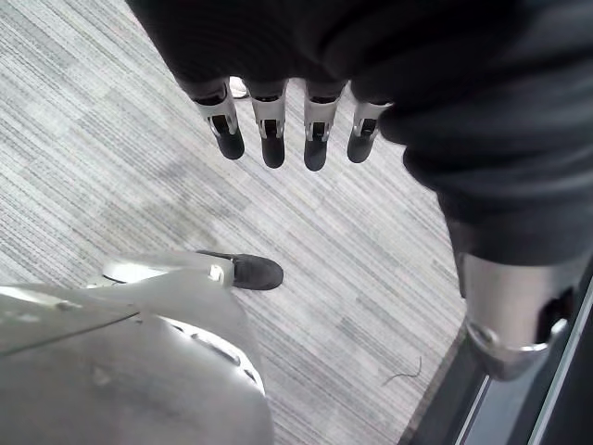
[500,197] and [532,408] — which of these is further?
[532,408]

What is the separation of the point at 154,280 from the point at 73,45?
0.59m

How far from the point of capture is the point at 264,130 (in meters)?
0.16

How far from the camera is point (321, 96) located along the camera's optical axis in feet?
0.42

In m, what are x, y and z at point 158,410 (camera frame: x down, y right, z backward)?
(0.059, -0.048, -0.093)

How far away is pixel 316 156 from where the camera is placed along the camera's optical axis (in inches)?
7.19

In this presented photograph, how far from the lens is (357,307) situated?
61.9 centimetres

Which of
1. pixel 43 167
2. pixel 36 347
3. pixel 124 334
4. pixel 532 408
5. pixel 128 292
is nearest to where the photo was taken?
pixel 36 347

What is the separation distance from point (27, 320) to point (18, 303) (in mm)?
20

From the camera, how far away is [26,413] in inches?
2.60

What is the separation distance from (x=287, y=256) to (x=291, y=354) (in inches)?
7.83

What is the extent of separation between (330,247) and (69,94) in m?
0.58

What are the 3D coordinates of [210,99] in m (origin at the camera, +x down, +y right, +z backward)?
(-0.055, -0.039, -0.118)

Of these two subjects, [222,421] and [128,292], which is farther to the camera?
[128,292]

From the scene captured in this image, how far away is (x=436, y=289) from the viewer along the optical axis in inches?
26.45

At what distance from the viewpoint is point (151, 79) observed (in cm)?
56.9

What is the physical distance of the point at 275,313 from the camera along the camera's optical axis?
1.889 feet

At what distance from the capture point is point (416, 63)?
5.3cm

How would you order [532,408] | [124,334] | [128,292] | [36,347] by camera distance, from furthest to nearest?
[532,408] → [128,292] → [124,334] → [36,347]

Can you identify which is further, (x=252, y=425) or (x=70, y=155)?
(x=70, y=155)

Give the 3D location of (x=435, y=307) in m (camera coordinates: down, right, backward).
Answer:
(0.181, 0.306, -0.664)

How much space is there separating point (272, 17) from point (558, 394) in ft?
2.66

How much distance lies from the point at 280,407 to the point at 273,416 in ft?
0.06
